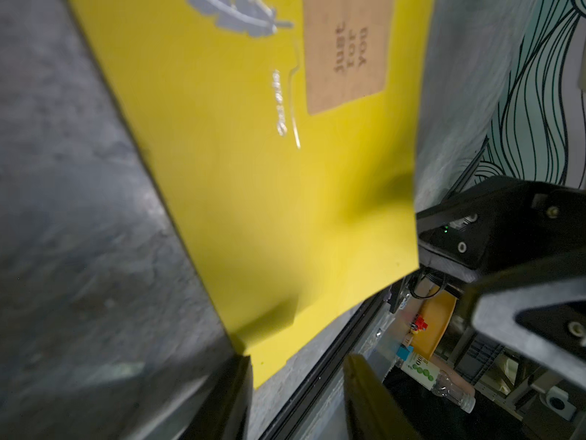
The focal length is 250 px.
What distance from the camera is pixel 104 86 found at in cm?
4.1

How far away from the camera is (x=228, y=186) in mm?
64

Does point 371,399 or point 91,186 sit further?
point 371,399

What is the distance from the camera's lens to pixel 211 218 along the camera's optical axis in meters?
0.07

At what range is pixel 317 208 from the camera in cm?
9.5

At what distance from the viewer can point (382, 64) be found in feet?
0.29

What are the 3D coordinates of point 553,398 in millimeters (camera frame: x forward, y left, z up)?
(581, -636, -405)

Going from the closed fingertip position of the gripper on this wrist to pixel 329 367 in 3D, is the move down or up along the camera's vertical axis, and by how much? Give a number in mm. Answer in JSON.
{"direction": "down", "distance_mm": 58}

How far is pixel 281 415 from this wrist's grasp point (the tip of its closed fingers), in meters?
0.09

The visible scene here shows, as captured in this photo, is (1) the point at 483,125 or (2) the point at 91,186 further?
(1) the point at 483,125

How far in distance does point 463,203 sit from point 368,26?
0.393 ft

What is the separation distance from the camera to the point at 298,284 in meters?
0.11

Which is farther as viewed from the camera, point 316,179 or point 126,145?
point 316,179

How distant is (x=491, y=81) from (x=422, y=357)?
25.53 inches

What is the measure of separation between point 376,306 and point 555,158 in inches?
18.45

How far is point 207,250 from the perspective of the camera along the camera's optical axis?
0.07 meters

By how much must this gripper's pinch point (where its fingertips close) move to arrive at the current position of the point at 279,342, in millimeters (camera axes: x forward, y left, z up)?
(19, 8, -1)

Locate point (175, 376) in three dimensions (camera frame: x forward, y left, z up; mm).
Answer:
(76, 36, -45)

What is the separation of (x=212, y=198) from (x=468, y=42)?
207 millimetres

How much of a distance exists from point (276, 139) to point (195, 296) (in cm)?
4.7

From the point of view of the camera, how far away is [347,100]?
0.274 ft

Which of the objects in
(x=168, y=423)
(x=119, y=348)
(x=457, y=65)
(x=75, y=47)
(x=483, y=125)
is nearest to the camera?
(x=75, y=47)

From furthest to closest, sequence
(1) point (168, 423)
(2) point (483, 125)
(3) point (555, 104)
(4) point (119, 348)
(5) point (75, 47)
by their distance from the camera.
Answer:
(3) point (555, 104) → (2) point (483, 125) → (1) point (168, 423) → (4) point (119, 348) → (5) point (75, 47)

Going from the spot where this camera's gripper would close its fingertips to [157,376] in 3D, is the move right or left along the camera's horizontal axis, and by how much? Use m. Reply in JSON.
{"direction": "left", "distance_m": 0.040}

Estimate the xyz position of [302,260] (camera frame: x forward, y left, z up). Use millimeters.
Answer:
(103, -4, -16)

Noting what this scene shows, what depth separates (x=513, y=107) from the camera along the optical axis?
0.44m

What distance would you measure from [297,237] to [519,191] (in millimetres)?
148
